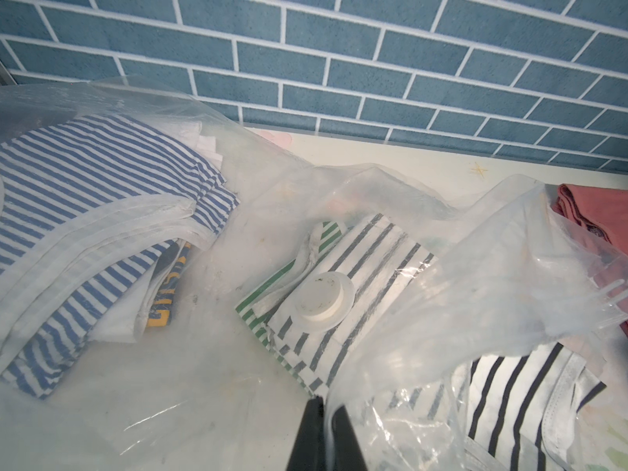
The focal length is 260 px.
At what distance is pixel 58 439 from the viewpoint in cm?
19.3

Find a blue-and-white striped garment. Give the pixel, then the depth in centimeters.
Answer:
(76, 183), 26.5 centimeters

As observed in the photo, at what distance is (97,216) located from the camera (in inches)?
9.89

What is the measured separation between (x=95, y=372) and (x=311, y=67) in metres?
0.389

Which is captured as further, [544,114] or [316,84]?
[544,114]

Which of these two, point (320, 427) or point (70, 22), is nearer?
point (320, 427)

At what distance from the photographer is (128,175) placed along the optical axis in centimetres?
28.2

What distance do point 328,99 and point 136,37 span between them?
24.8 centimetres

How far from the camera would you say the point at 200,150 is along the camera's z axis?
0.338 meters

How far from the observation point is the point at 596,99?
0.404 metres

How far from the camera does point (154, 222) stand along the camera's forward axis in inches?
10.13

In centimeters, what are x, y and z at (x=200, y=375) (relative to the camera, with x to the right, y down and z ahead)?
(-9.5, 11.0, 22.4)

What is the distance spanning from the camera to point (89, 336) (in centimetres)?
20.7

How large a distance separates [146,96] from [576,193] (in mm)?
624

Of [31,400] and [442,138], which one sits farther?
[442,138]

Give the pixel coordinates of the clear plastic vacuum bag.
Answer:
[497,260]

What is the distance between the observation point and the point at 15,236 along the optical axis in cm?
23.1

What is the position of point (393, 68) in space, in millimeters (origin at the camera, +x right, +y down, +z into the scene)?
(111, -215, 365)

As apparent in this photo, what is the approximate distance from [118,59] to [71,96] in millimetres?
72
